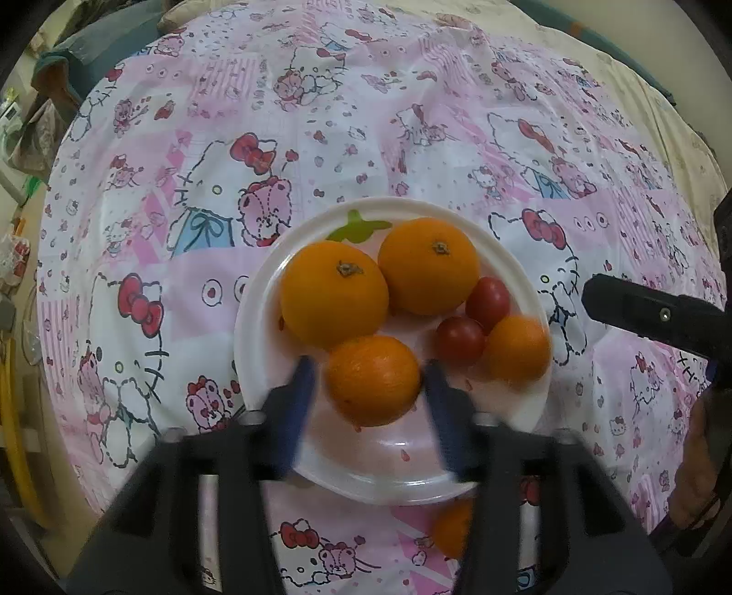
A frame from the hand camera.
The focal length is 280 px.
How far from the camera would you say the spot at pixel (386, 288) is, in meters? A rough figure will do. 0.15 m
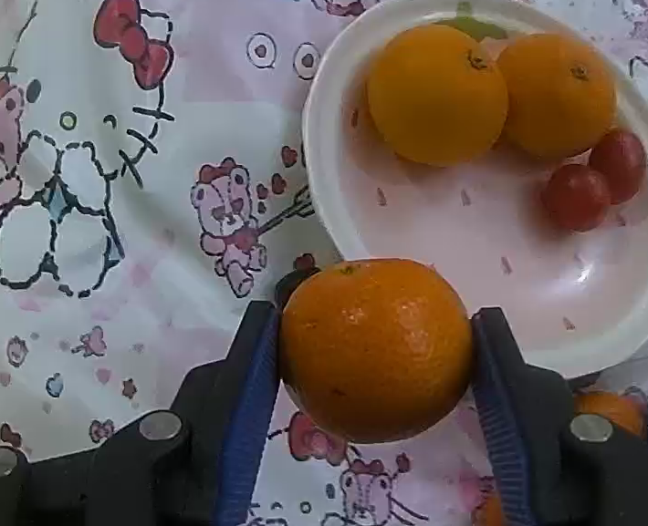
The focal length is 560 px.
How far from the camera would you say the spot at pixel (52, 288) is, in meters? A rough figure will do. 0.19 m
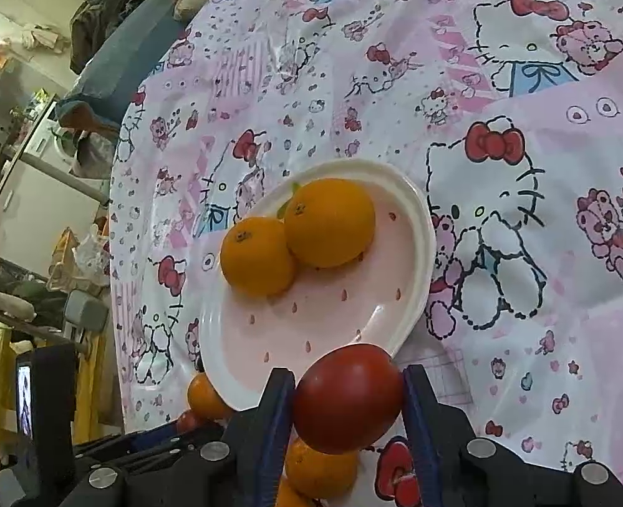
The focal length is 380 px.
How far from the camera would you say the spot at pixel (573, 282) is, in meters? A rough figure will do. 0.16 m
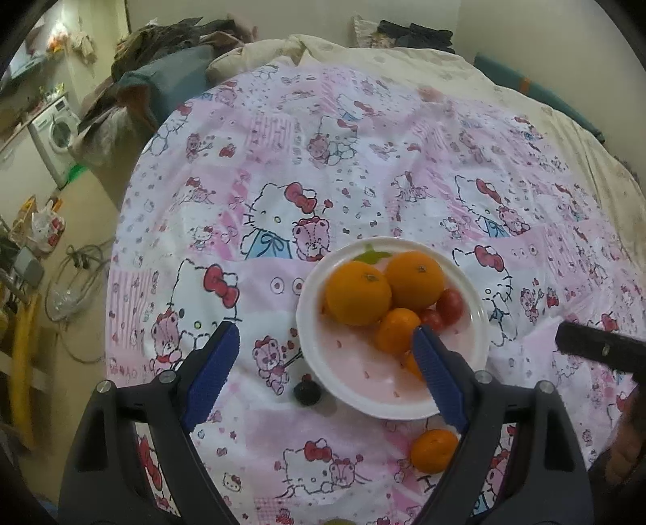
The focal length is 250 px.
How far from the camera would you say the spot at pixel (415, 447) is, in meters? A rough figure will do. 0.16 m
